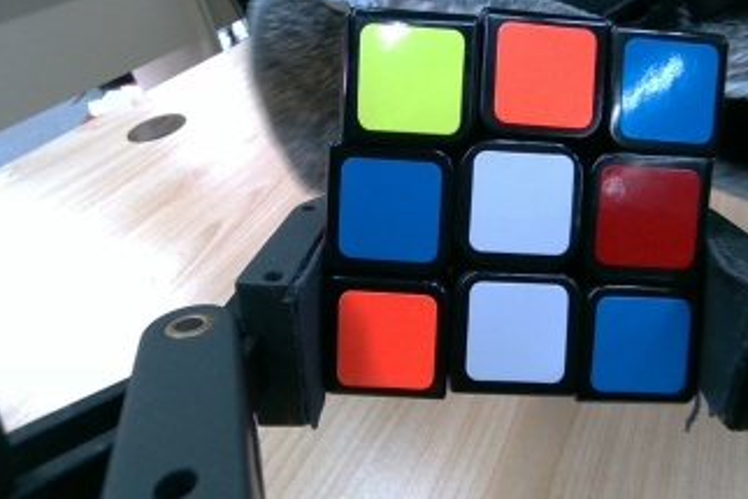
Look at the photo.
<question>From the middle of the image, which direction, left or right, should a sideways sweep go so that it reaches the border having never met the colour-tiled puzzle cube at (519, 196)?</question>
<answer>left</answer>
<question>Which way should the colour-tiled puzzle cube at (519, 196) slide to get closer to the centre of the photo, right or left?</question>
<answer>left</answer>
